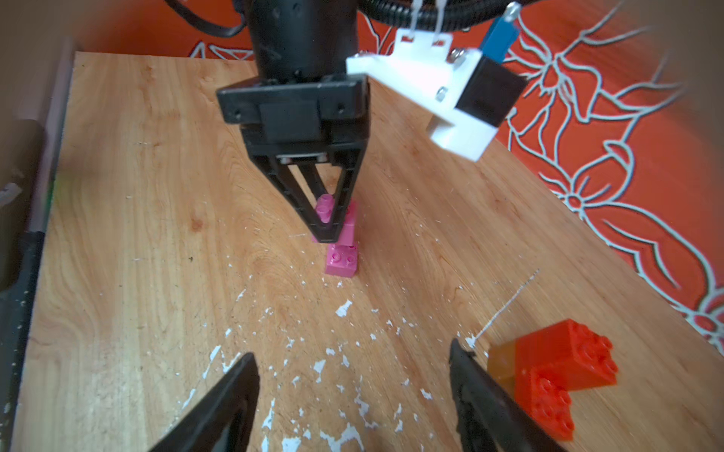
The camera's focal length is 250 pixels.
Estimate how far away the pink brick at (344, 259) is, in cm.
26.7
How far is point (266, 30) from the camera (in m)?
0.12
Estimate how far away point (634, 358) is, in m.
0.31
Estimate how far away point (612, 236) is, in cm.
45.6
